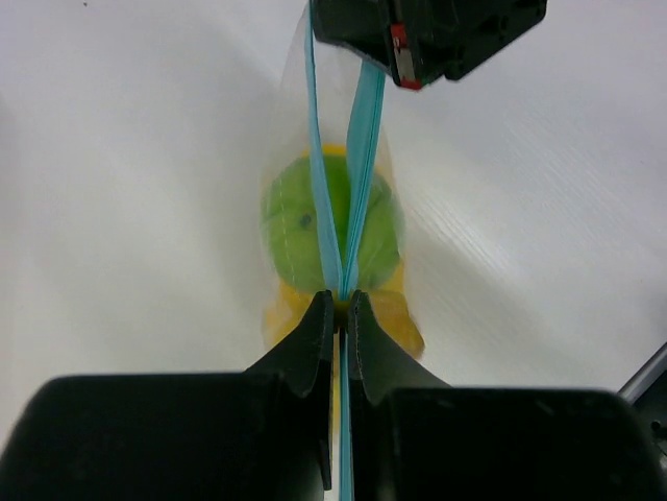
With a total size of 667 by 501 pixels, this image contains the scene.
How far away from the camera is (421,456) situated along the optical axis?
3.0 cm

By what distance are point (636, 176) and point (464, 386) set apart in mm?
377

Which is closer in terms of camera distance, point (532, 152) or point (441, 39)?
point (441, 39)

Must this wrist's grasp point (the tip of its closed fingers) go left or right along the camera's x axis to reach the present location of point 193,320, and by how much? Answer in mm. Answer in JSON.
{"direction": "left", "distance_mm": 110}

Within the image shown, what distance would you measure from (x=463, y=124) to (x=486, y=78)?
0.045m

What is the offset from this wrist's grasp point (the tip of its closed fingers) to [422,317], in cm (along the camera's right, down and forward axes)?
(6.3, 3.1, 16.0)

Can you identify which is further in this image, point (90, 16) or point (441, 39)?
point (90, 16)

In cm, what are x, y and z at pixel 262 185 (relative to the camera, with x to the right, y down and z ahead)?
(-5.9, -5.1, 31.5)

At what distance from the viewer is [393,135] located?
323 millimetres

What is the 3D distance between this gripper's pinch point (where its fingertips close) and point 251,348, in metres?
0.176

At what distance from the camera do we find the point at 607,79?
1.091 feet

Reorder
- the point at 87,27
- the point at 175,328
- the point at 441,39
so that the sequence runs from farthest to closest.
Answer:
1. the point at 87,27
2. the point at 175,328
3. the point at 441,39

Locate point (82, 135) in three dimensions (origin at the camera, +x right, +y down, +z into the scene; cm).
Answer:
(-20.3, -9.2, 31.9)

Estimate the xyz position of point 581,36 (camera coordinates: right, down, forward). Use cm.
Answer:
(20.2, -18.0, 33.6)

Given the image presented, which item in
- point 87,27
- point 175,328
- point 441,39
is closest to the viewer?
point 441,39

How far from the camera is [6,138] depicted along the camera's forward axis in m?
0.318

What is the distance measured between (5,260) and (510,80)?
42.2 centimetres

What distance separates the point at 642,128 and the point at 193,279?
0.379 metres

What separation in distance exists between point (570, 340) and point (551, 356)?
0.063 ft

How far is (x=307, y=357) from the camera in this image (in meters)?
0.088

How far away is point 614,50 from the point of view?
0.336 metres

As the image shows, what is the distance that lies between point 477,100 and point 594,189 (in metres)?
0.117

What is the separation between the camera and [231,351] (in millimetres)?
303

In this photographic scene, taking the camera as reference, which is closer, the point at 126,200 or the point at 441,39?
the point at 441,39

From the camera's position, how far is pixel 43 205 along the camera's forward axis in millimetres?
312

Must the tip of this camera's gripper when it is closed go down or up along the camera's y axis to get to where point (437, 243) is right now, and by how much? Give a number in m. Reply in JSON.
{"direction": "up", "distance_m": 0.025}

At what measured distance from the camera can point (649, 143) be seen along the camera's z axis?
12.90 inches
